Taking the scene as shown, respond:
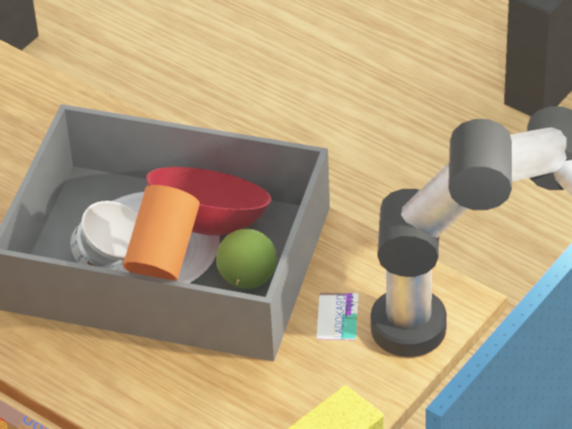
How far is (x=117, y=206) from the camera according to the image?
10.264ft

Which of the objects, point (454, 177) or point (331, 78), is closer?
point (454, 177)

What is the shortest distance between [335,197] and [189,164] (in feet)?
3.358

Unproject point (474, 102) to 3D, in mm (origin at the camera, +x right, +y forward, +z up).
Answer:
(371, 4398, 221)

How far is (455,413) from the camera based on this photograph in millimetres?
2420

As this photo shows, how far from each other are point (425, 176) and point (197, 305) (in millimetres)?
1339

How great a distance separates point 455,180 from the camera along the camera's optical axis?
2.789 m

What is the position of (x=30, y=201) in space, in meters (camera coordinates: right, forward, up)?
(-0.360, 3.149, 0.018)

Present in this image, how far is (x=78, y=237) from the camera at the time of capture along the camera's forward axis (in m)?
3.105

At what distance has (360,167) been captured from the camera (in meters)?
4.284

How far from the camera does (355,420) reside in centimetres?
291.0

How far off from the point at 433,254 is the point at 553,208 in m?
1.338

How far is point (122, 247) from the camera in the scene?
311.1 cm

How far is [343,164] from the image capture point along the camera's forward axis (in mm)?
4291

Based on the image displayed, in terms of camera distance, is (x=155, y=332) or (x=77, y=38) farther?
(x=77, y=38)

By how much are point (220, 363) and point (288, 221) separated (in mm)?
277

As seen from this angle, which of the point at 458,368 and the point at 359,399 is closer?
the point at 359,399
